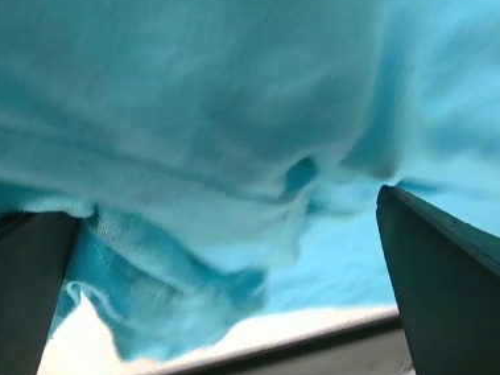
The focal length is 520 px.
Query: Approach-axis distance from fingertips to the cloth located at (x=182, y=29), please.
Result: 0.021 m or so.
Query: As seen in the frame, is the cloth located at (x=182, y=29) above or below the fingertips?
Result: The cloth located at (x=182, y=29) appears above the fingertips in the frame.
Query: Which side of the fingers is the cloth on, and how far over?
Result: Approximately 0.008 m left.
